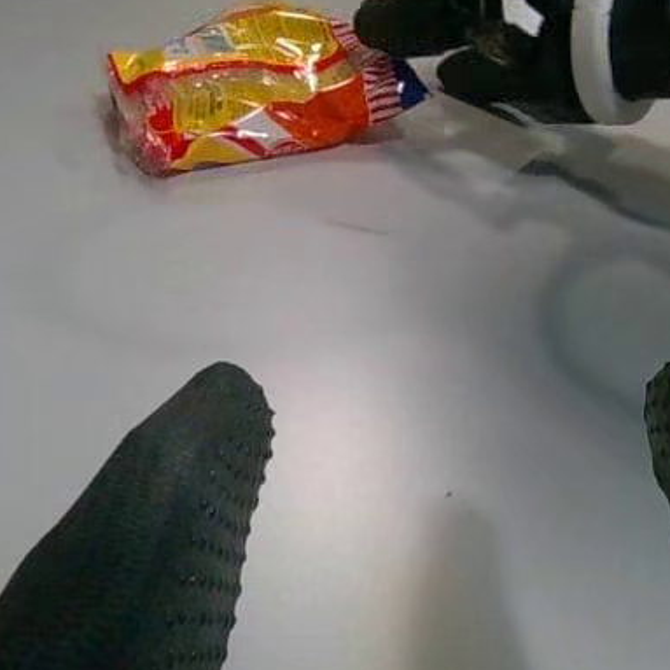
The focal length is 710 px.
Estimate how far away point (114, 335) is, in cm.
18.6
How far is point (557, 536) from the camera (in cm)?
14.4
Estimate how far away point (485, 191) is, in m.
0.242
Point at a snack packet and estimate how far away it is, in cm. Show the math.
Pixel: (273, 81)
Endpoints: (116, 109), (390, 56)
Span in the image = sqrt((390 - 116)^2 + (109 - 56)^2) = 279 px
Physical span ≈ 10.3 cm
Distance = focal length * physical span / span in the image = 710 * 10.3 / 279 = 26.2 cm
